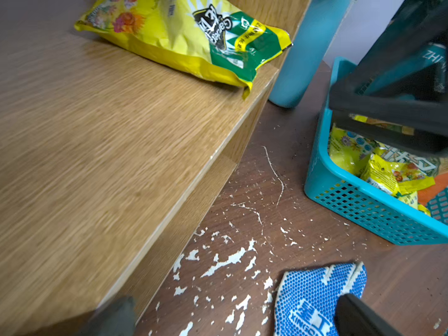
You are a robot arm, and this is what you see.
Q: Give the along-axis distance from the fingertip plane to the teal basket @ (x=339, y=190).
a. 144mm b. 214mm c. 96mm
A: b
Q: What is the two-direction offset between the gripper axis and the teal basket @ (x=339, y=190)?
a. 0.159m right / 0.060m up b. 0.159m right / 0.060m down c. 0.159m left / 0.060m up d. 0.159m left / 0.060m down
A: b
